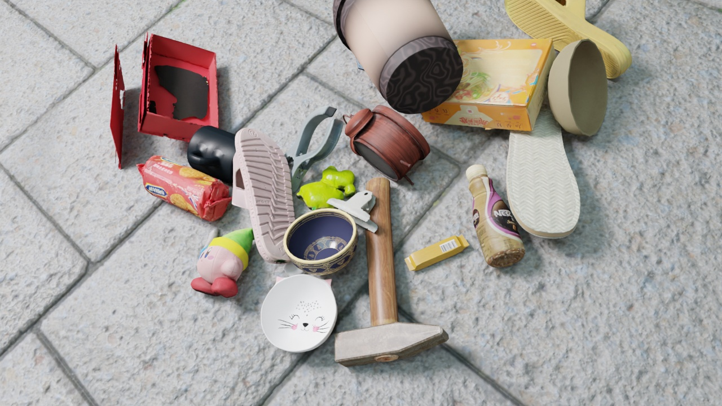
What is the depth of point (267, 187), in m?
0.825
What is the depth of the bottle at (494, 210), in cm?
79.6
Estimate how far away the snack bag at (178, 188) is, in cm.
90.6
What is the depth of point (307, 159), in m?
0.856
